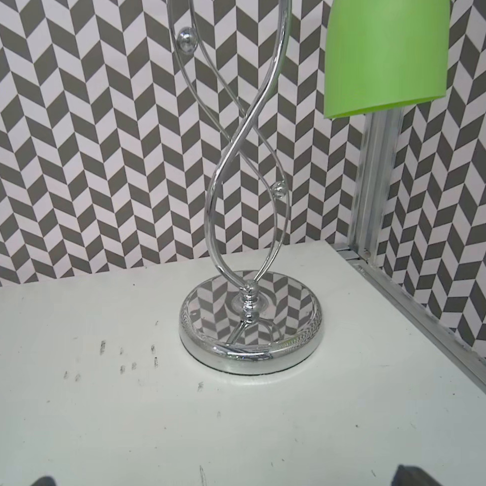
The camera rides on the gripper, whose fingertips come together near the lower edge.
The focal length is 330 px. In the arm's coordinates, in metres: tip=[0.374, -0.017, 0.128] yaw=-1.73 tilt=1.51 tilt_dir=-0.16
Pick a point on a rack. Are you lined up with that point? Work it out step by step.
Rack: at (250, 326)
Going straight down, the gripper lands: below the image
Offset right in the image ≈ 0.046 m
Offset up in the image ≈ 0.205 m
Image right, in the arm's axes = (cos(yaw), sin(yaw)) = (cos(-1.73), sin(-1.73)) = (-0.159, -0.987)
Image up, in the arm's axes = (-sin(yaw), cos(yaw)) = (0.987, -0.159)
Move = offset right × image right + offset up × image up = 0.046 × (-0.159, -0.987) + 0.205 × (0.987, -0.159) = (0.195, -0.078) m
Goal = tip + move = (0.374, -0.017) + (0.195, -0.078) = (0.569, -0.095) m
Length of the move = √(0.195² + (-0.078)²) = 0.210 m
Lined up (within 0.02 m)? 0.210 ≥ 0.02, so no
